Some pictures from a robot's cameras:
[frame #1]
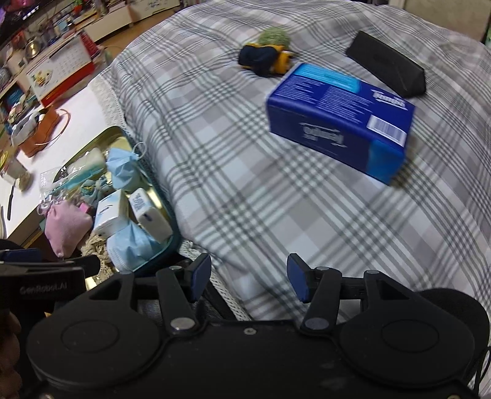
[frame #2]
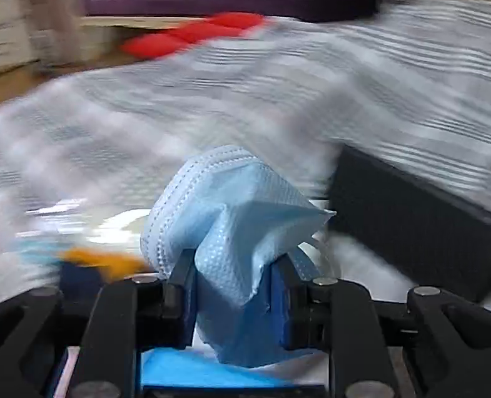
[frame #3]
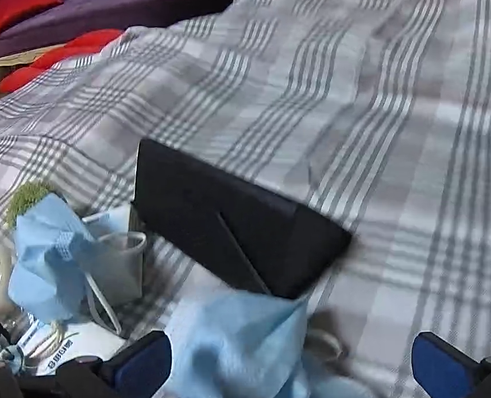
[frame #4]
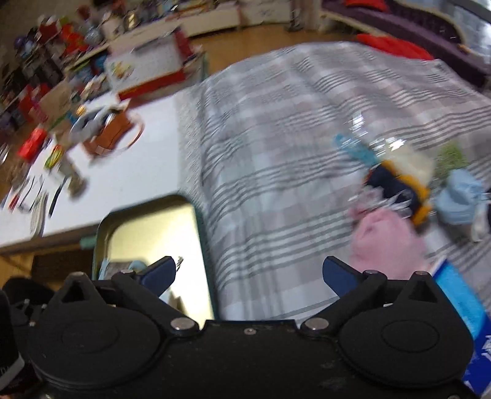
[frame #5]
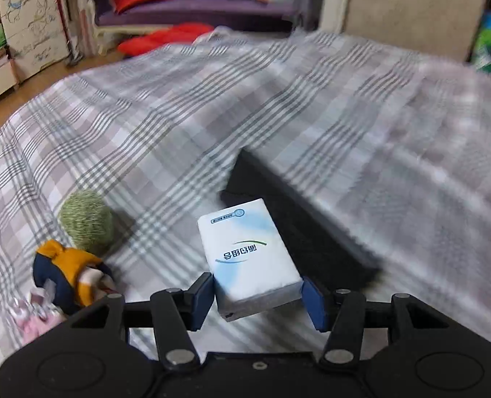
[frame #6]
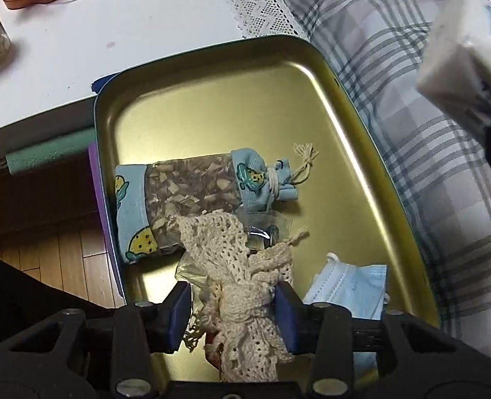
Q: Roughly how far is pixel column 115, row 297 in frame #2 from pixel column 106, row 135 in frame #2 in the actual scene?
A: I get 45.7 centimeters.
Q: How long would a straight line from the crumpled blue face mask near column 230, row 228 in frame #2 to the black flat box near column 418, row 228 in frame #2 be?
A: Roughly 19.4 centimeters.
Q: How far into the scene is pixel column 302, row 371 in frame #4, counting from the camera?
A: I'd estimate 4.0 centimeters.
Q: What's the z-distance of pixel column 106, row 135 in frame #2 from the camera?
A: Roughly 51.5 centimeters from the viewpoint.
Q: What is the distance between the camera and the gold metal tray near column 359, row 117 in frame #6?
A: Looks like 25.1 centimeters.
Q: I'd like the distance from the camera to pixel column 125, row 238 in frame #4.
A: I'd say 37.4 centimeters.
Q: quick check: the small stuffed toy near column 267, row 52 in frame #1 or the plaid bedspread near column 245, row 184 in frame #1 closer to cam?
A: Pretty sure it's the plaid bedspread.
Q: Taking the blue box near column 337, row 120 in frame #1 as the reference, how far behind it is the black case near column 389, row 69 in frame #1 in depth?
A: Estimated 8.8 centimeters.
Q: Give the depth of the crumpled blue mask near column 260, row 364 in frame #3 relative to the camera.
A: Approximately 15.7 centimeters.
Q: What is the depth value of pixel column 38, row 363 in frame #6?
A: About 5.9 centimeters from the camera.
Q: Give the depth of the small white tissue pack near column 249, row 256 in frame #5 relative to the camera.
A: Close to 13.5 centimeters.
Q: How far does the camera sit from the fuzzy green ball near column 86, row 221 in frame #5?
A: Estimated at 21.8 centimeters.
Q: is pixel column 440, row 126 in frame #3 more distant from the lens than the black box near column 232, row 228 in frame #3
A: yes
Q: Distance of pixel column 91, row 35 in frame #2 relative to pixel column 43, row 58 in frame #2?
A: It's about 34.3 centimeters.
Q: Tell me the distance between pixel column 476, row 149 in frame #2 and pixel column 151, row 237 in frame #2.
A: Around 37.7 centimeters.
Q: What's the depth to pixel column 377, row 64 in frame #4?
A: I'd say 40.7 centimeters.
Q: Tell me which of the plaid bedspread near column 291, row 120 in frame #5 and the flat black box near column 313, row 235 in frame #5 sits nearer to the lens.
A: It's the flat black box.
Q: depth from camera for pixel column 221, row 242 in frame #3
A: 26.2 centimeters from the camera.
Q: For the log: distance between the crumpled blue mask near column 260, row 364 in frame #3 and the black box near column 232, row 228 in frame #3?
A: 10.7 centimeters
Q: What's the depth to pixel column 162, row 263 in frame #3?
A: It's roughly 29.1 centimeters from the lens.
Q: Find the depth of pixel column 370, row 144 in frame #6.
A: I'd say 24.6 centimeters.
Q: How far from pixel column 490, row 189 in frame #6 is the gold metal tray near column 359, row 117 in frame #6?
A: It comes to 11.8 centimeters.
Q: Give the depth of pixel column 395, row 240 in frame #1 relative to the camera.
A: Approximately 19.8 centimeters.
